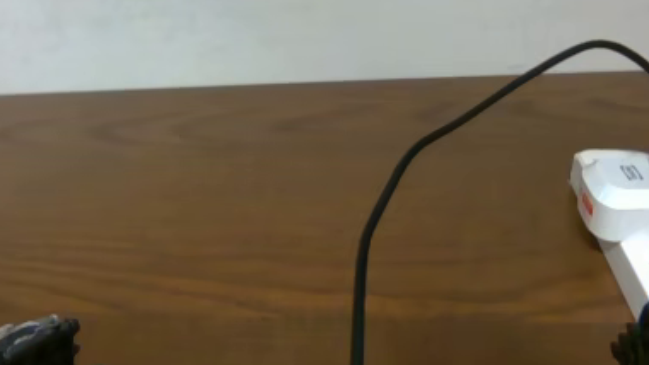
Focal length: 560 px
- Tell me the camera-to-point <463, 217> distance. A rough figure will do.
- Its depth is about 0.39 m.
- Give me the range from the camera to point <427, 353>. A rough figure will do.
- Roughly 0.30 m.
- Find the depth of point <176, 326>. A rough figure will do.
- Approximately 0.34 m.
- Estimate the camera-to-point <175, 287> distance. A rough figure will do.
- 0.37 m.
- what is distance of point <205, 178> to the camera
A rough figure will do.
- Maybe 0.48 m.
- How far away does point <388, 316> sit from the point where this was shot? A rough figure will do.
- Roughly 0.32 m from the viewpoint.
